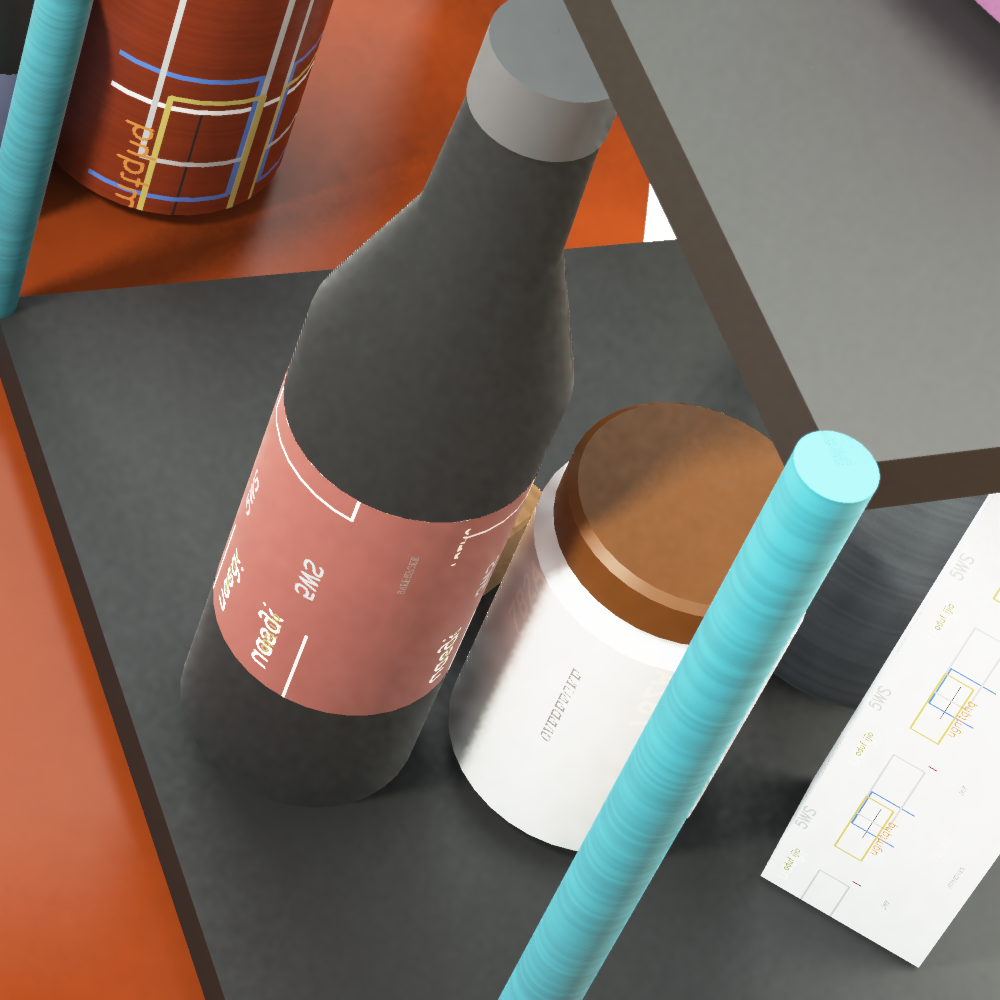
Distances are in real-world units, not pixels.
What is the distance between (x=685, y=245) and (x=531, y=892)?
319 millimetres

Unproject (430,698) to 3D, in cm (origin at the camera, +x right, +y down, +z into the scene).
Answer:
(-1.7, 4.7, 82.0)

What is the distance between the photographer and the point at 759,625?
20.94 inches

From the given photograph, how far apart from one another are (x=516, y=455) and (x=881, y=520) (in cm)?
14.1

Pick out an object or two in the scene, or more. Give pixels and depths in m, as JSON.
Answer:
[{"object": "bottle", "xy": [404, 440], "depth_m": 0.727}]

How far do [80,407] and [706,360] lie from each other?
181 millimetres

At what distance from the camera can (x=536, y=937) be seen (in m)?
0.614

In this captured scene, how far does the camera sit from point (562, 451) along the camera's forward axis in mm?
926

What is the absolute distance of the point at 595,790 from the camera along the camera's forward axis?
2.689ft

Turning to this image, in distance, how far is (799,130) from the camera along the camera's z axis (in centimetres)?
55.5

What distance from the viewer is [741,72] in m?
0.560

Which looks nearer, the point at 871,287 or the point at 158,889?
the point at 871,287

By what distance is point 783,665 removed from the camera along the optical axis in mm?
895

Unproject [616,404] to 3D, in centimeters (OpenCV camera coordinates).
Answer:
(3.2, -2.6, 94.2)

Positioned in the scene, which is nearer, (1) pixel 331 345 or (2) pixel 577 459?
(1) pixel 331 345

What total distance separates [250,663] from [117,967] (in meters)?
0.078

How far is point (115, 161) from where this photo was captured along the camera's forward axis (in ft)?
3.072

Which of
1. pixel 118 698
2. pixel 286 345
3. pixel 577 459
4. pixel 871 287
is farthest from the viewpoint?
pixel 286 345
